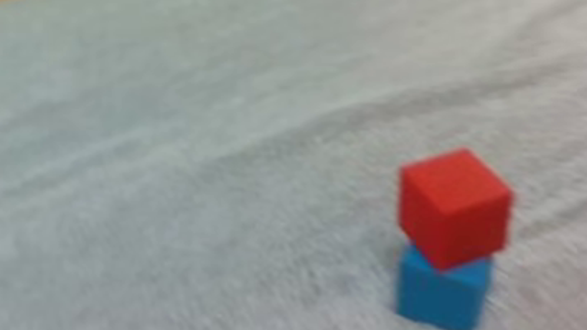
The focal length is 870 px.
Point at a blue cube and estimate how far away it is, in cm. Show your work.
Position in the image: (445, 300)
Edge pixels: (400, 283), (484, 298)
Size in the image = sqrt((484 - 400)^2 + (298 - 283)^2) = 85 px
Real size: about 3.8 cm
Depth = focal length * real size / size in the image = 870 * 3.8 / 85 = 38.9 cm
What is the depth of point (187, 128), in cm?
54.2
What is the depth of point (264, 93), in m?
0.555
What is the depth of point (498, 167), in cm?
48.8
